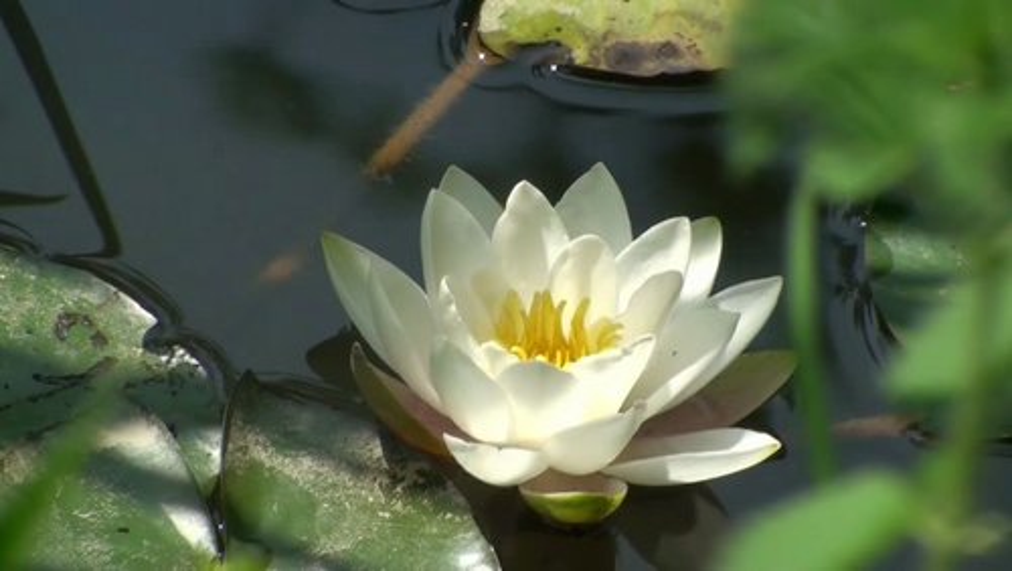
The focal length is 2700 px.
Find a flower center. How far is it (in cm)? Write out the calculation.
Location: (551, 331)
Opposite edges: (496, 322), (620, 339)
Apparent span = sqrt((620 - 496)^2 + (339 - 322)^2) = 125 px
Real span: about 3.2 cm
Depth = focal length * real span / apparent span = 2700 * 3.2 / 125 = 69.1 cm
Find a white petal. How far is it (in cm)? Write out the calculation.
Location: (693, 456)
Opposite edges: (602, 470), (778, 444)
Apparent span = sqrt((778 - 602)^2 + (470 - 444)^2) = 178 px
Real span: about 4.6 cm
Depth = focal length * real span / apparent span = 2700 * 4.6 / 178 = 69.8 cm
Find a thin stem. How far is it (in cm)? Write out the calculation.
Location: (808, 331)
Opposite edges: (798, 189), (820, 482)
Apparent span = sqrt((820 - 798)^2 + (482 - 189)^2) = 294 px
Real span: about 5.7 cm
Depth = focal length * real span / apparent span = 2700 * 5.7 / 294 = 52.3 cm
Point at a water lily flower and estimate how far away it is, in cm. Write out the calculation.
Location: (563, 343)
Opposite edges: (336, 286), (774, 391)
Apparent span = sqrt((774 - 336)^2 + (391 - 286)^2) = 450 px
Real span: about 11.6 cm
Depth = focal length * real span / apparent span = 2700 * 11.6 / 450 = 69.6 cm
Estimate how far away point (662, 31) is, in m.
0.841
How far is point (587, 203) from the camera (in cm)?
72.4
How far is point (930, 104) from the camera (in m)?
0.434
